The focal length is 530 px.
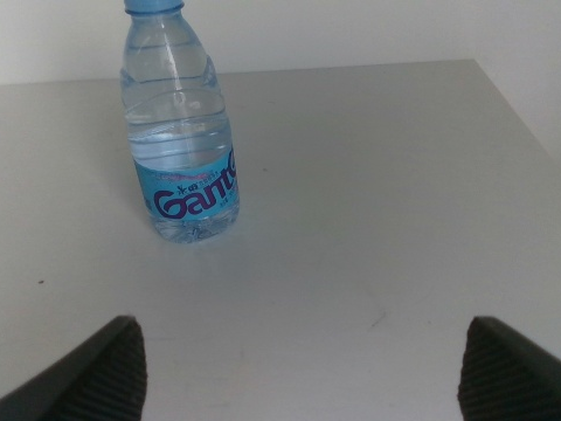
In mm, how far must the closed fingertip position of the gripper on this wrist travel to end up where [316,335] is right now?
177

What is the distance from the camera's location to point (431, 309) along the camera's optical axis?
0.303m

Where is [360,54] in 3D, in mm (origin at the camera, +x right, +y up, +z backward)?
(94, 183, -625)

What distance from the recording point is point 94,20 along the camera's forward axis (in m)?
0.594

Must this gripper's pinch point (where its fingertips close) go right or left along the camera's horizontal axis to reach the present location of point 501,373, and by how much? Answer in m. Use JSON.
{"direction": "right", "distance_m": 0.037}

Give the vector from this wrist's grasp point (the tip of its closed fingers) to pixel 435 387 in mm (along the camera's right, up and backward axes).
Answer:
(71, -54, -141)

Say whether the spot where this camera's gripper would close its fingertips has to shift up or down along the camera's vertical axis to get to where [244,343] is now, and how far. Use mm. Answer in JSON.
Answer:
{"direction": "down", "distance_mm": 40}

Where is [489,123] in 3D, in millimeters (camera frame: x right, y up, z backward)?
(193, 80, -495)

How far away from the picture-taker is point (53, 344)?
0.294 m

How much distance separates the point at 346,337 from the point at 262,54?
42.2 centimetres

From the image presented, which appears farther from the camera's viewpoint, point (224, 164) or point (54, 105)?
point (54, 105)

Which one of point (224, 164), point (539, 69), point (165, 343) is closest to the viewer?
point (165, 343)

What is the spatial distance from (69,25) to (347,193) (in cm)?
39.7

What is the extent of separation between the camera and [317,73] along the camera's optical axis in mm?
626

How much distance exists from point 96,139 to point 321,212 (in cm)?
24.9

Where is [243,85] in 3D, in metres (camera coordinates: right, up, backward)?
(-0.042, 0.143, -0.606)

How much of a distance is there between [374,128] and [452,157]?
0.275 feet

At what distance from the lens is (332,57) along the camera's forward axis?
0.628 metres

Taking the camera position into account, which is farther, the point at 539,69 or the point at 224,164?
the point at 539,69

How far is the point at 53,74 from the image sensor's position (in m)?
0.630

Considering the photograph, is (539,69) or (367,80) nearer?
(367,80)

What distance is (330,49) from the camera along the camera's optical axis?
0.621 m

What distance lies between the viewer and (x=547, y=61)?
635mm

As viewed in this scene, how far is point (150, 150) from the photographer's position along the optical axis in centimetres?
31.8

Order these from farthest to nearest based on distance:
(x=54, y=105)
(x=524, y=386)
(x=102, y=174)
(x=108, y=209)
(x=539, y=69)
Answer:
(x=539, y=69) → (x=54, y=105) → (x=102, y=174) → (x=108, y=209) → (x=524, y=386)

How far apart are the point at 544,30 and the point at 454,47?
0.100 meters

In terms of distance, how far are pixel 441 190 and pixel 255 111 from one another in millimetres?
220
